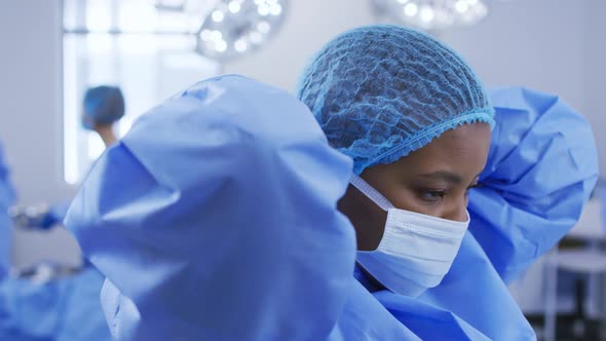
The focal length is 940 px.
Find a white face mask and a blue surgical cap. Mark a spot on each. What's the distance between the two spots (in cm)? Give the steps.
White face mask: at (410, 247), depth ≈ 110.9 cm
Blue surgical cap: at (389, 92), depth ≈ 107.3 cm
Difference in the image plane ≈ 18.1 cm
Depth difference = 110.9 − 107.3 = 3.6 cm
Total distance = √(difference in the image plane² + depth difference²) = √(18.1² + 3.6²) = 18.5 cm
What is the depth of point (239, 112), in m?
0.840
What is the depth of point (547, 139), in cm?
132.8
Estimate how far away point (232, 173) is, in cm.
81.1
